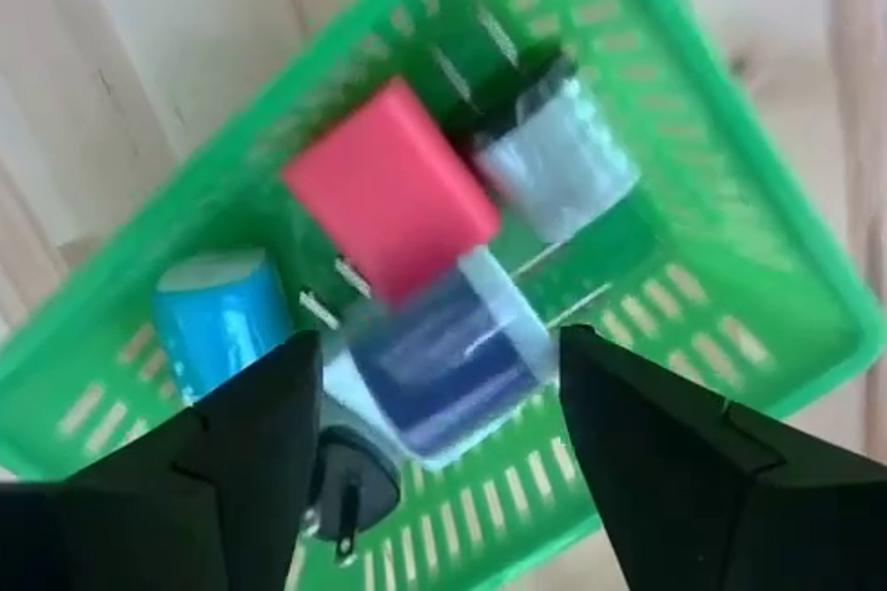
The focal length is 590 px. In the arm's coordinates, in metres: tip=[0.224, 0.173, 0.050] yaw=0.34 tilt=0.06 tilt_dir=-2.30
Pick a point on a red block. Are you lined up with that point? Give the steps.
Red block: pixel (392, 184)
Going straight down, the gripper lands at: (454, 353)
Error right in the image ≈ -0.013 m
Error up in the image ≈ 0.028 m
Image right, in the arm's axes = (cos(yaw), sin(yaw)) = (cos(0.34), sin(0.34)) = (0.943, 0.333)
Image up, in the arm's axes = (-sin(yaw), cos(yaw)) = (-0.333, 0.943)
Move = error right * image right + error up * image up = -0.013 * (0.943, 0.333) + 0.028 * (-0.333, 0.943) = (-0.022, 0.022) m
New position = tip + move = (0.224, 0.173) + (-0.022, 0.022) = (0.202, 0.195) m
Length of the move = sqrt((-0.022)^2 + 0.022^2) = 0.031 m
Lined up (within 0.02 m)? 0.031 >= 0.02, so no
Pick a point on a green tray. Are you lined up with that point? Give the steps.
Green tray: pixel (728, 247)
Going straight down, the gripper lands at: (454, 353)
Error right in the image ≈ 0.061 m
Error up in the image ≈ 0.012 m
Image right, in the arm's axes = (cos(yaw), sin(yaw)) = (cos(0.34), sin(0.34)) = (0.943, 0.333)
Image up, in the arm's axes = (-sin(yaw), cos(yaw)) = (-0.333, 0.943)
Move = error right * image right + error up * image up = 0.061 * (0.943, 0.333) + 0.012 * (-0.333, 0.943) = (0.054, 0.032) m
New position = tip + move = (0.224, 0.173) + (0.054, 0.032) = (0.278, 0.205) m
Length of the move = sqrt(0.054^2 + 0.032^2) = 0.063 m
Lined up (within 0.02 m)? 0.063 >= 0.02, so no
